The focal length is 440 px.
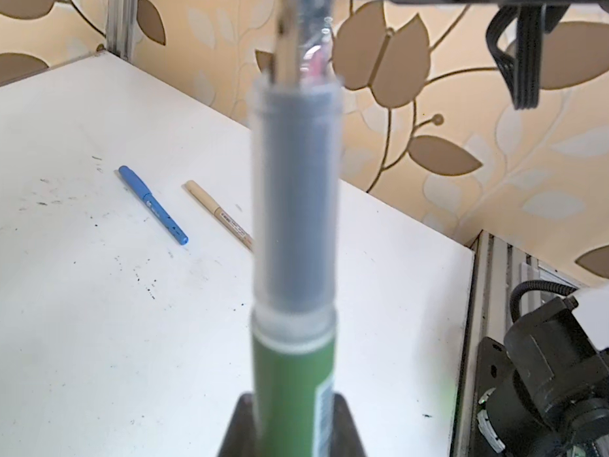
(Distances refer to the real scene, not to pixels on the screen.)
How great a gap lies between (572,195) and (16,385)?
0.693m

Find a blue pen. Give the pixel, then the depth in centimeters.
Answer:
(153, 214), 52.4 centimeters

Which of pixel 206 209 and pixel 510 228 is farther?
pixel 510 228

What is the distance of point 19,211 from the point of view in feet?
1.539

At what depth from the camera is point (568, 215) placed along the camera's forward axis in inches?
25.72

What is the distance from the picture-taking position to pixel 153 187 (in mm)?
557

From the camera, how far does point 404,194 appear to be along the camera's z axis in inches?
29.08

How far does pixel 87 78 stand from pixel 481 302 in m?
0.667

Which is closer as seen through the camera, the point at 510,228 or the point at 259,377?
the point at 259,377

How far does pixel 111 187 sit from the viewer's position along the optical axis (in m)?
0.532

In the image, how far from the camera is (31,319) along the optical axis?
39.8cm

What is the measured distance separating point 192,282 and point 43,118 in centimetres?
32.7

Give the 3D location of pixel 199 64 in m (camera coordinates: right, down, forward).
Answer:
(-0.195, -0.284, 0.771)

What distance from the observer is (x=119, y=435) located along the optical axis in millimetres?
361

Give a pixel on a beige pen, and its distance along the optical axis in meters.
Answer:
(208, 200), 0.560 meters

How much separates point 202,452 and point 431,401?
0.758ft

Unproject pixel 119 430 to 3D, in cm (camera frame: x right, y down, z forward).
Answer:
(-14.7, 14.6, 36.3)

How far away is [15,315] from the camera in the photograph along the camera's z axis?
0.395 metres

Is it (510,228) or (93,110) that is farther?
(510,228)
